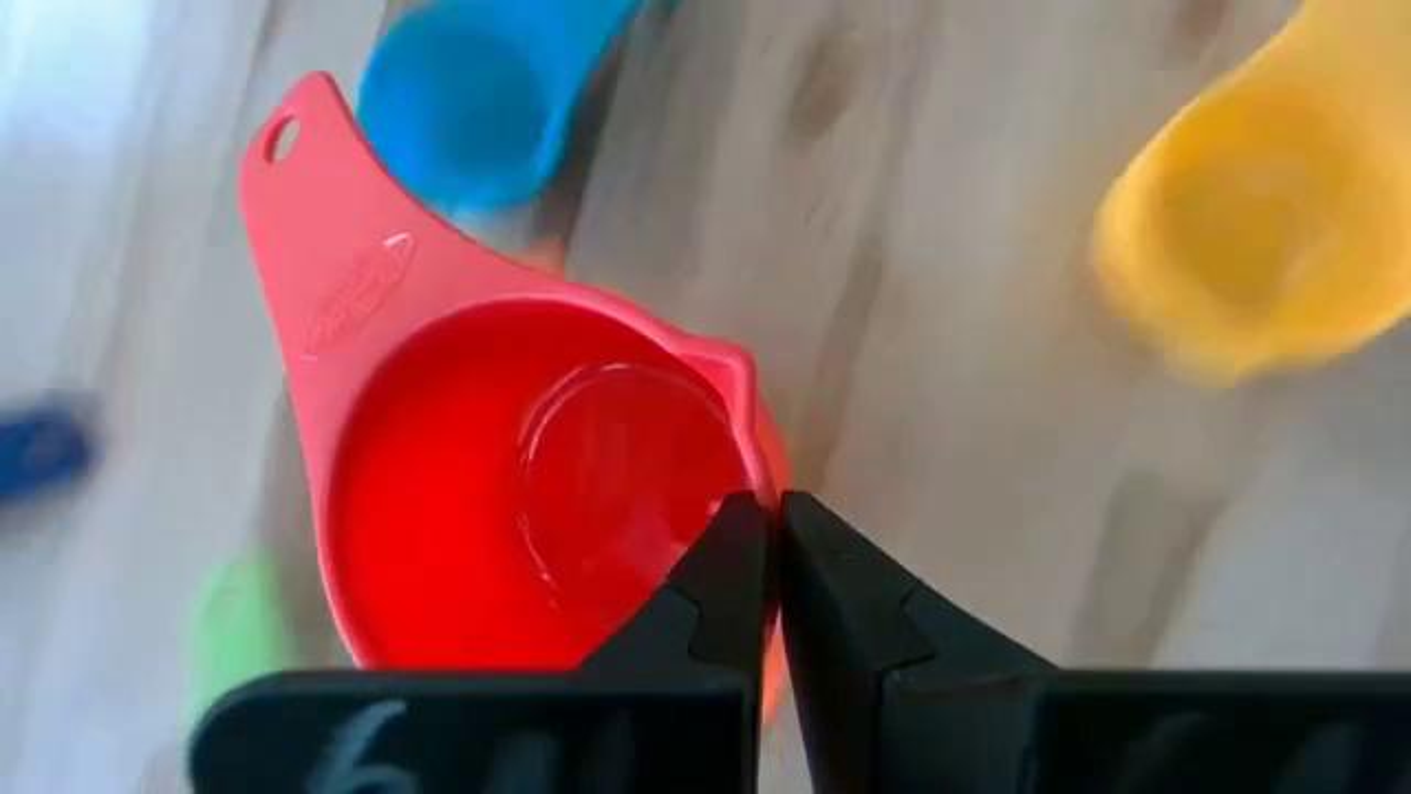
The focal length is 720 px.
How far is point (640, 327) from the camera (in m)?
0.108
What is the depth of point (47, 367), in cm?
25.9
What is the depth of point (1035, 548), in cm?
21.6
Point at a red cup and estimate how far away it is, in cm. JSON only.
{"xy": [536, 431], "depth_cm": 15.0}
